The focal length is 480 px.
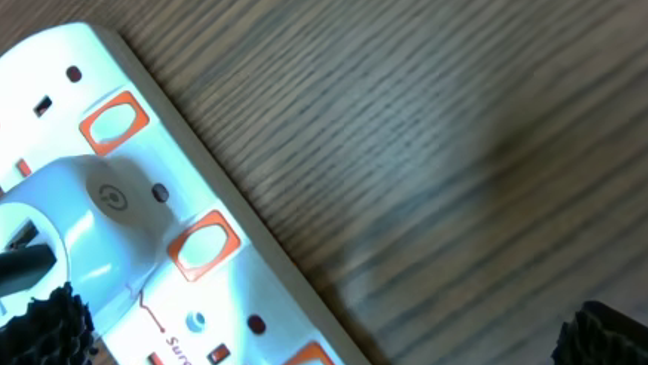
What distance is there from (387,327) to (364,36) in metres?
0.103

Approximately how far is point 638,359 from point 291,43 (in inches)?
5.51

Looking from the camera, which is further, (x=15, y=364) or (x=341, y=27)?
(x=341, y=27)

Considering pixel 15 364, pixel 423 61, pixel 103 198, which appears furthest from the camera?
pixel 423 61

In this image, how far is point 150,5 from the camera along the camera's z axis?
0.617 ft

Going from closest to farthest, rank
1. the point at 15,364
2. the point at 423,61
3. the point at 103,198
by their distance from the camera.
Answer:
the point at 15,364
the point at 103,198
the point at 423,61

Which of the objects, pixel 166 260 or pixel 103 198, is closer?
pixel 103 198

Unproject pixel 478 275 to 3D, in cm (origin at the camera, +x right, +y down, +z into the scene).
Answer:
(5.2, 3.1, 16.3)

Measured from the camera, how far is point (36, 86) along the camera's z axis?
0.568 ft

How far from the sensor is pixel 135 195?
154 mm

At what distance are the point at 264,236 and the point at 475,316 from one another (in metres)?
0.077

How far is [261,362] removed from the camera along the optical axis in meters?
0.159

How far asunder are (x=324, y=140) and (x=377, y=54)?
0.036m

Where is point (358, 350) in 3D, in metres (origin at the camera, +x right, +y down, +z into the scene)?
(0.012, 0.058, 0.171)

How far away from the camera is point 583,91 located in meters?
0.149

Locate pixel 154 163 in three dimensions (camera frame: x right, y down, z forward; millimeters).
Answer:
(-58, -7, 167)

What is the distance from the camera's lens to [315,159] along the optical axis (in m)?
0.175

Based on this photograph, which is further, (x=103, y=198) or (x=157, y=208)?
(x=157, y=208)

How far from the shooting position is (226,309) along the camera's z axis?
16.1cm

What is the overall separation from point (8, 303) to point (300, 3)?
0.133 metres

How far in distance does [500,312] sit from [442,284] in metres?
0.021

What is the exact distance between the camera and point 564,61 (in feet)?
0.493

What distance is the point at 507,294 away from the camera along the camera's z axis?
0.528 ft
